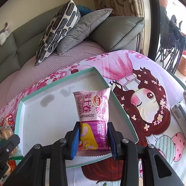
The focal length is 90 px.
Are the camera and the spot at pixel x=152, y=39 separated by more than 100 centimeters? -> Nope.
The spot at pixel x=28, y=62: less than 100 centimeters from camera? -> Yep.
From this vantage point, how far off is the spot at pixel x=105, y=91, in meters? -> Roughly 0.130 meters.
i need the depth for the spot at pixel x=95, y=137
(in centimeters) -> The camera is 9.2 centimeters from the spot at pixel x=95, y=137.
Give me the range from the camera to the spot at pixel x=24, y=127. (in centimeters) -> Roughly 19.9 centimeters.
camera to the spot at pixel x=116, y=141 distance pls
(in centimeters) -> It's roughly 7.3 centimeters from the lens.
